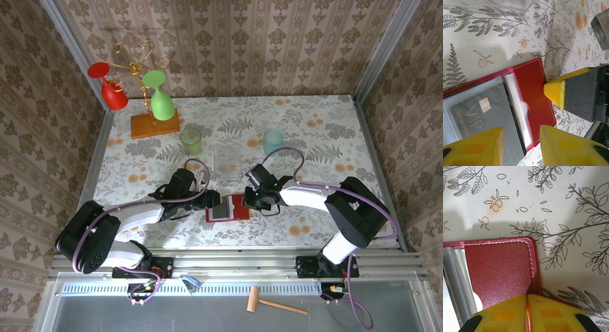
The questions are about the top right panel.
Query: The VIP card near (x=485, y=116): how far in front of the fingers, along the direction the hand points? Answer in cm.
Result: 2.5 centimeters
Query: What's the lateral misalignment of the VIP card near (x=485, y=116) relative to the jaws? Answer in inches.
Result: 1.3 inches to the left
